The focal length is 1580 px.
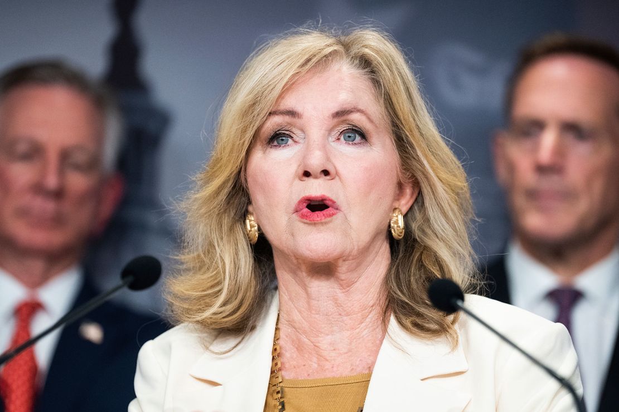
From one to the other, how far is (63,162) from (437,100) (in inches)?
78.7

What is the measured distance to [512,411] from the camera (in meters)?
4.54

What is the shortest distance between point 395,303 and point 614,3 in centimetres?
359

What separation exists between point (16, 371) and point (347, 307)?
9.30ft

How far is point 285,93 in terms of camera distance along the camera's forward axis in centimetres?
526

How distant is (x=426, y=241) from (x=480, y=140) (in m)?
2.94

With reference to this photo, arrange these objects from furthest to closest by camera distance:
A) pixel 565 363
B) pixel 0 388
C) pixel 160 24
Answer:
pixel 160 24
pixel 0 388
pixel 565 363

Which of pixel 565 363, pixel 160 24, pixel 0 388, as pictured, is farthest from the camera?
pixel 160 24

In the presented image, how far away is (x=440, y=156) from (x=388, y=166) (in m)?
0.34

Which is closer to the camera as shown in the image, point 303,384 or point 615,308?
point 303,384

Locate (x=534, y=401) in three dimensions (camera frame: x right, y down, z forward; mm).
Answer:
(635, 553, 4457)

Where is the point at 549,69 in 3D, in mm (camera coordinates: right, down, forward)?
(1219, -692, 8023)

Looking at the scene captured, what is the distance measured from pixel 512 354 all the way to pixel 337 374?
608 millimetres

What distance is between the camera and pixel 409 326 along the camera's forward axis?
5047mm

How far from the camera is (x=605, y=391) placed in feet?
23.9

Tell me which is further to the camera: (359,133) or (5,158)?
(5,158)

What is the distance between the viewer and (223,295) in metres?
5.58

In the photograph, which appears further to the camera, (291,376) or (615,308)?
(615,308)

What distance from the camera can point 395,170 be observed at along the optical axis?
5293 mm

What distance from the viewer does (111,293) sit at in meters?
4.30

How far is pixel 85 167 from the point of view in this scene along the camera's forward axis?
831 centimetres

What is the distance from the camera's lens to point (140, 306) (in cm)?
814

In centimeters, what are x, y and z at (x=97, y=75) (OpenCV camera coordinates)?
(-115, -71, 856)
